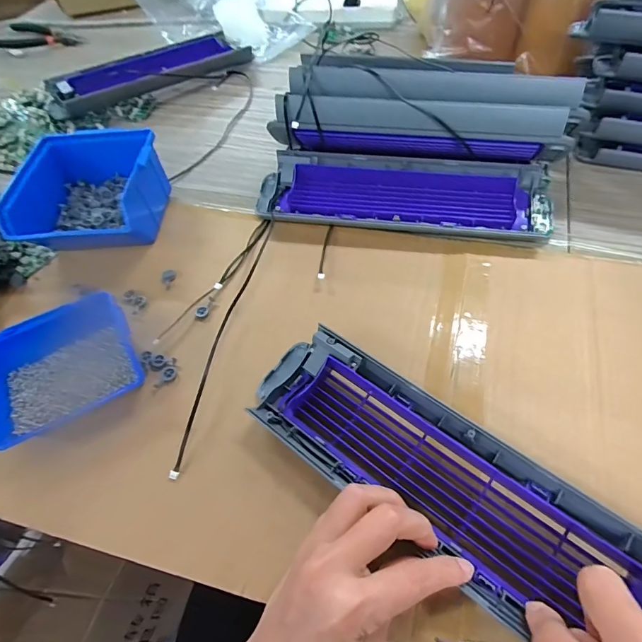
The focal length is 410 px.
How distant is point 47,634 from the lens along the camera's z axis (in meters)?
0.537

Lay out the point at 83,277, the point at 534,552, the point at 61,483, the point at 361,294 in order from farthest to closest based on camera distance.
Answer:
the point at 83,277
the point at 361,294
the point at 61,483
the point at 534,552

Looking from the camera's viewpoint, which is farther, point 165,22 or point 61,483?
point 165,22

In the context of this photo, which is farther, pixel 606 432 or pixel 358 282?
pixel 358 282

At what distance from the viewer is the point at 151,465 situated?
0.963 ft

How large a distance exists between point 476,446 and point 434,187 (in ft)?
0.929

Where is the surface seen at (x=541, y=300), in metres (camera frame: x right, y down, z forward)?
(0.195, -0.017, 0.345)

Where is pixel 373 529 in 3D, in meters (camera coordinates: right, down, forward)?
(0.027, 0.106, 0.199)

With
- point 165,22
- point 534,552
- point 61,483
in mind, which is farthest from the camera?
point 165,22

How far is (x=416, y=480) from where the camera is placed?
265 mm

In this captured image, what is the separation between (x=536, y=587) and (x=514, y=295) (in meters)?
0.226

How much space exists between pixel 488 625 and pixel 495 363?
0.576 ft

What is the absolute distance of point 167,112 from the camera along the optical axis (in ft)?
2.026

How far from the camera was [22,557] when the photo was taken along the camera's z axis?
492 mm

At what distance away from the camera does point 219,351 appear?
13.63 inches

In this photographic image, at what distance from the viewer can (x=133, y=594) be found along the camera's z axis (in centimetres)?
66.6

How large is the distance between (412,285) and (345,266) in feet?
0.216

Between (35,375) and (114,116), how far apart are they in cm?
43.3

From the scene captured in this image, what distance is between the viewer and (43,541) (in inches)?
20.02

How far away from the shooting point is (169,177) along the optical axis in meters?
0.493

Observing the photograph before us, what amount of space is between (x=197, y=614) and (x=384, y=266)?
1.467ft

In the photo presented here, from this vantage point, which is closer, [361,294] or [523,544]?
[523,544]

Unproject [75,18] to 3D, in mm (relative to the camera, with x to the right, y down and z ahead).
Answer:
(-468, -580, 865)
